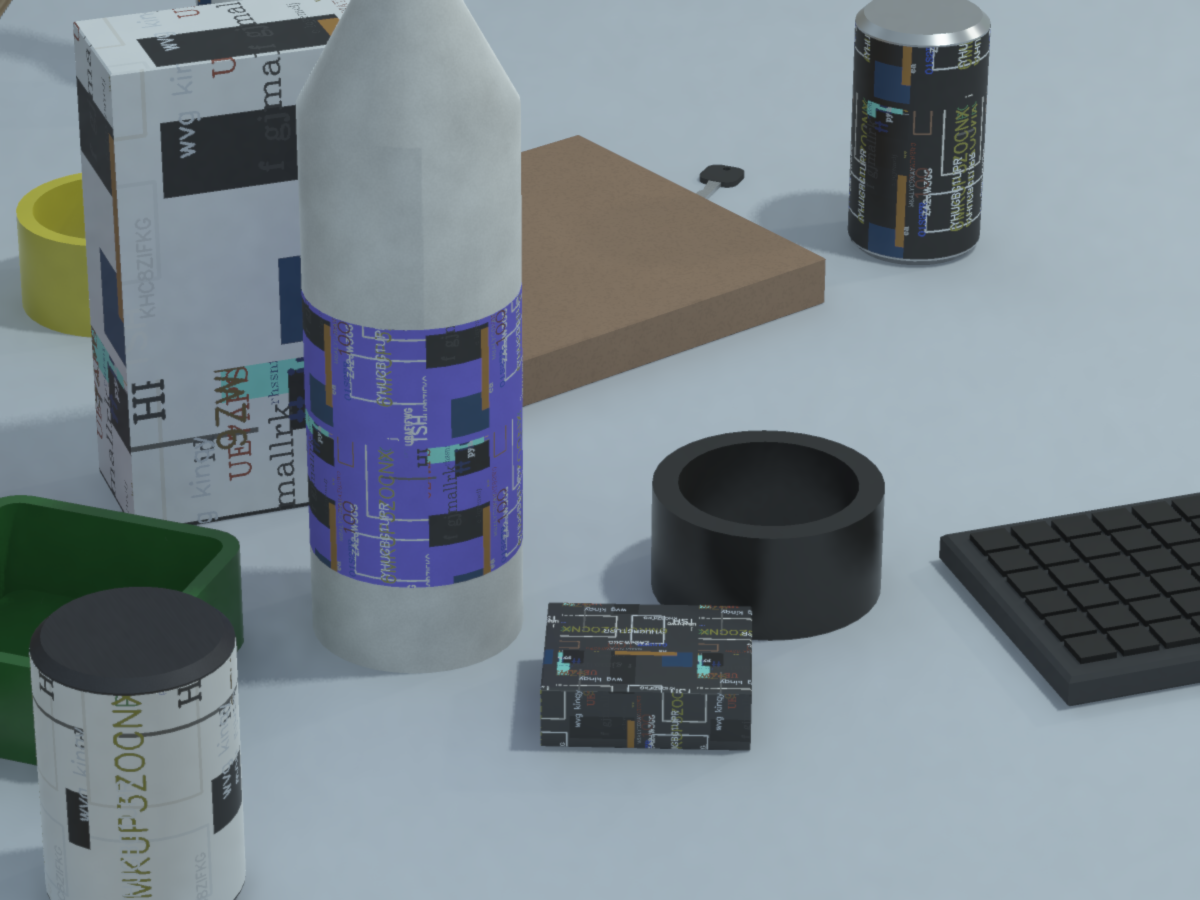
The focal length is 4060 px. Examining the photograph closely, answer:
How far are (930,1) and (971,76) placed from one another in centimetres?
4.9

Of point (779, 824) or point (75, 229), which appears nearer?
point (779, 824)

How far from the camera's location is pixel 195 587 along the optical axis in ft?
5.330

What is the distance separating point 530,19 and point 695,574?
27.48 inches

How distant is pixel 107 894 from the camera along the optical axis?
4.826ft

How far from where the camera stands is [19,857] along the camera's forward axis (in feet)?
5.020

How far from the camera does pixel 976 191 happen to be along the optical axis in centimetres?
200.4

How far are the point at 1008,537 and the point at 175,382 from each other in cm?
36.1

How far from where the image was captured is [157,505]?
175.3 cm

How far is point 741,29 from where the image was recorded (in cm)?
229.1

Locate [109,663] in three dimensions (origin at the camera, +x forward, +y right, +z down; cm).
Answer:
(144.1, -17.4, 7.6)

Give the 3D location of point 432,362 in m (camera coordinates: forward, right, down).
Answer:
(1.589, -0.066, -0.034)

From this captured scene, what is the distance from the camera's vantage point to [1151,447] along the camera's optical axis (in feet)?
6.019

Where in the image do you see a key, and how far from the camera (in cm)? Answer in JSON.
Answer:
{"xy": [719, 178], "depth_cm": 209.5}

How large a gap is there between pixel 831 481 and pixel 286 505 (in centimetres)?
24.1

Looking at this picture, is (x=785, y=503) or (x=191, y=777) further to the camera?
(x=785, y=503)

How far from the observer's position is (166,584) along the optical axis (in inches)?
66.17

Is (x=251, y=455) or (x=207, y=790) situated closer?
(x=207, y=790)
